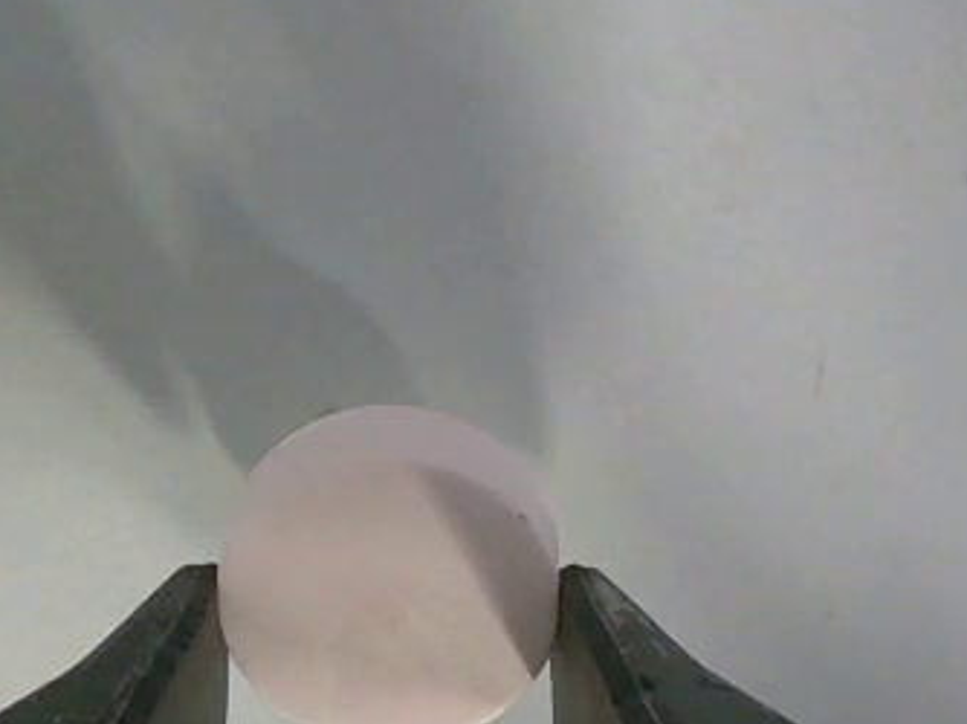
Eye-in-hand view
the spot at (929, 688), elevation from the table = 0.0 inches
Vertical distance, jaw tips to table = 0.7 inches
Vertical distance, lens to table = 5.7 inches
